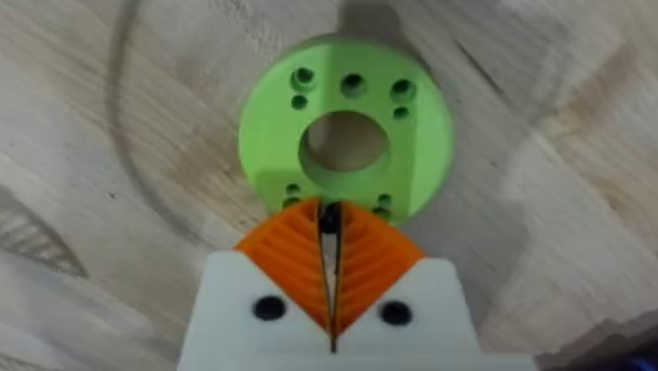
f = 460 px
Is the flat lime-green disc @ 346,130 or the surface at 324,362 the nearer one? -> surface at 324,362
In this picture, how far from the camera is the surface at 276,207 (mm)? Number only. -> 204
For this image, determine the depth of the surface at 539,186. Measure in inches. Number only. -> 8.4
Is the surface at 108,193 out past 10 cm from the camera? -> Yes.
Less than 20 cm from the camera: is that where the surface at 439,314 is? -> Yes.
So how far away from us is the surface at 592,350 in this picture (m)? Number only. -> 0.263
